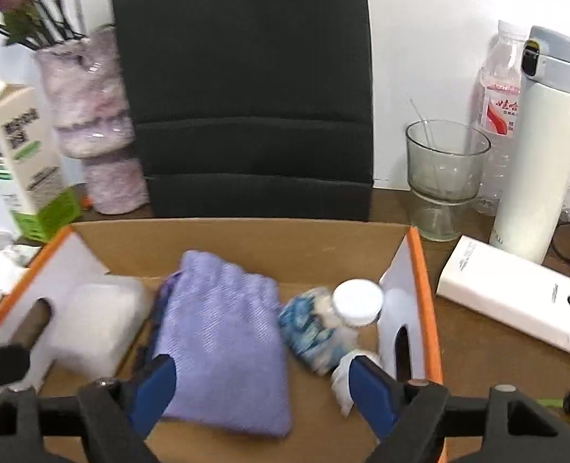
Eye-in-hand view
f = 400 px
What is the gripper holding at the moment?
It doesn't appear to be holding anything, as its jaws are spread apart.
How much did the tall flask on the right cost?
Can't tell from the photo.
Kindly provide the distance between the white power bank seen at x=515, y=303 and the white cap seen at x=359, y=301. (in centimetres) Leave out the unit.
13.4
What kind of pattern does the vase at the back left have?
It has a blotchy, marble-like pattern in pale pink and purple-grey.
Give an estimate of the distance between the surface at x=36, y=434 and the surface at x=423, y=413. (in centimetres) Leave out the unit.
8.1
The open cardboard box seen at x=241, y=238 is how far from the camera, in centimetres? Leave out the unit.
33.9
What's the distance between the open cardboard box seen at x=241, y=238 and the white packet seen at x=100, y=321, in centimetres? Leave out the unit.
13.8
